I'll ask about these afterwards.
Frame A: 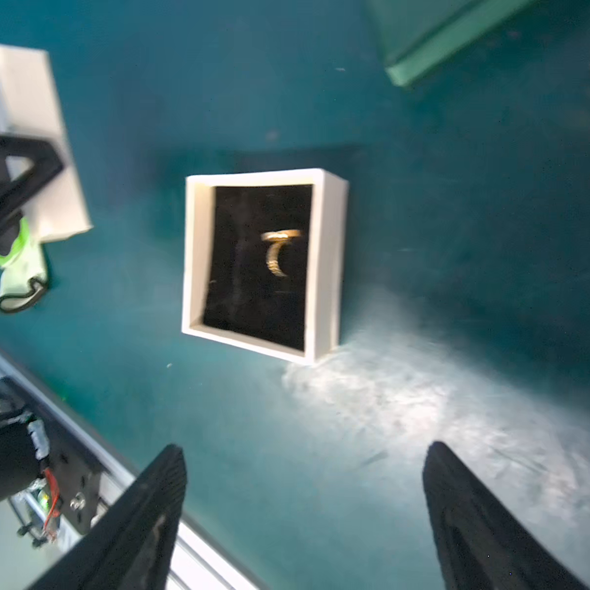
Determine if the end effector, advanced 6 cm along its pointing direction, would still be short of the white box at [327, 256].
Yes
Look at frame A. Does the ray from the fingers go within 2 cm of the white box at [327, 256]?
No
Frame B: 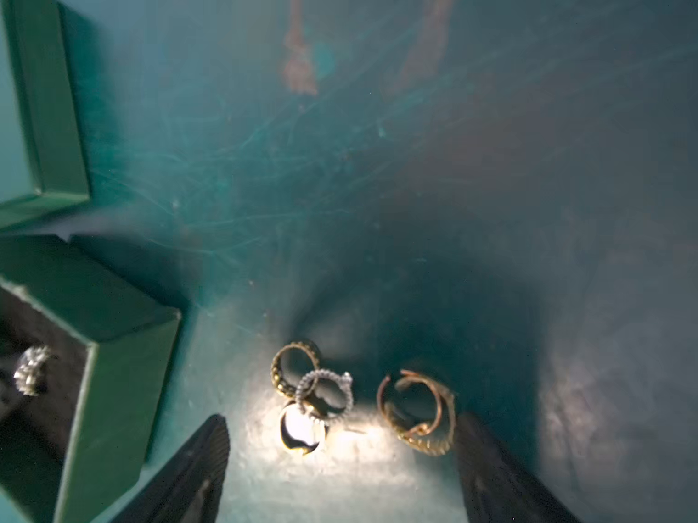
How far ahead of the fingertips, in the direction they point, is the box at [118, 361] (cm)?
1.7 cm
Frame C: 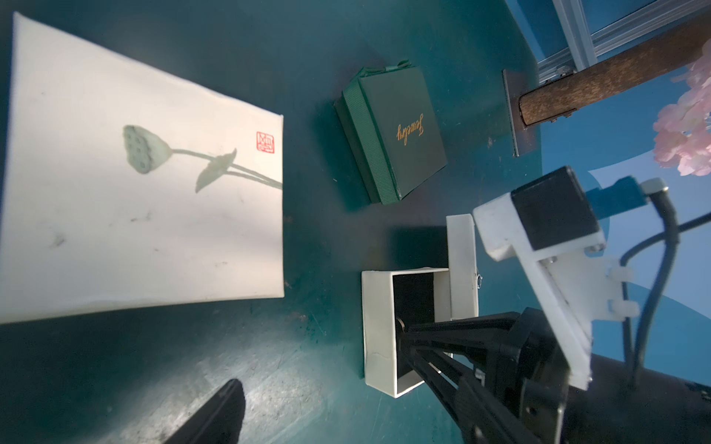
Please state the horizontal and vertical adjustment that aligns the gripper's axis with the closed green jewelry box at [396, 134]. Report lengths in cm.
Right: 3.4 cm; up: 6.7 cm
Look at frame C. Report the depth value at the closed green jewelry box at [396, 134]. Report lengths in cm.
18.6 cm
